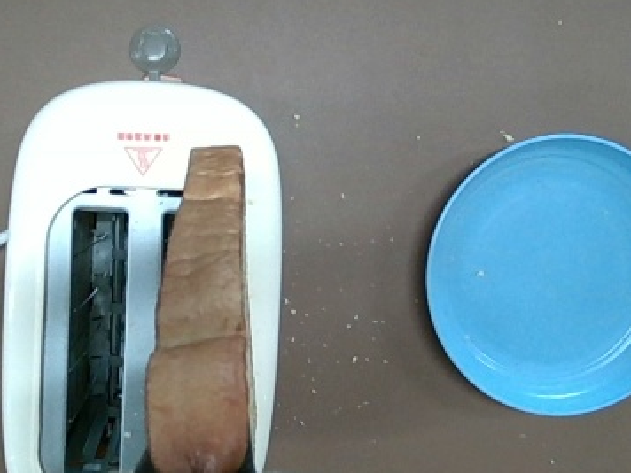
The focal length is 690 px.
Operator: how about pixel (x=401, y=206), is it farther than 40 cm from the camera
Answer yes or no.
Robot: Yes.
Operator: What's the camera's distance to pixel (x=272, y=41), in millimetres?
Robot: 471 mm.
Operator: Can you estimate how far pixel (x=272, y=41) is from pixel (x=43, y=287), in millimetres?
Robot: 250 mm.
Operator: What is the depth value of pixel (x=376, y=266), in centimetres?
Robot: 50.1 cm.
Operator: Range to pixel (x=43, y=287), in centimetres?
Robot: 30.2 cm.
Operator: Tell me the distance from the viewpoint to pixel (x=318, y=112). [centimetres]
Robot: 48.2 cm.
